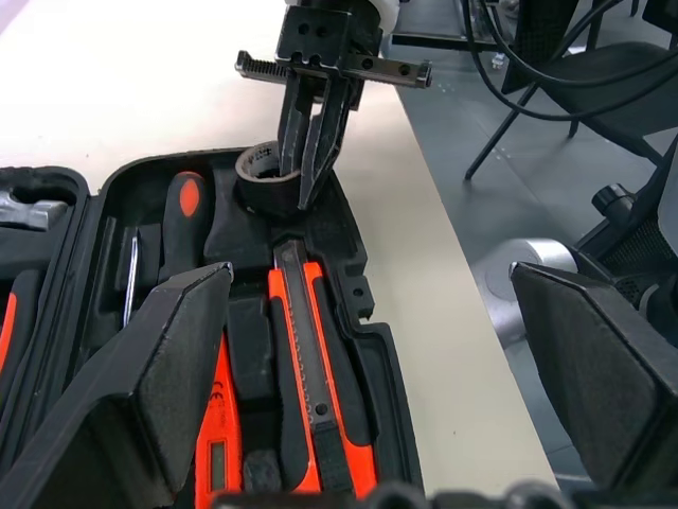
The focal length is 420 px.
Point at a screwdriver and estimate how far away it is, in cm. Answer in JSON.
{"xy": [325, 440], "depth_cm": 16.6}
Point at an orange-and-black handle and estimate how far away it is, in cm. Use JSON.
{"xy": [219, 439], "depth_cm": 16.8}
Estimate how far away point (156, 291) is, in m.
0.078
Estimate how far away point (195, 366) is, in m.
0.079
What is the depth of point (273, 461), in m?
0.168
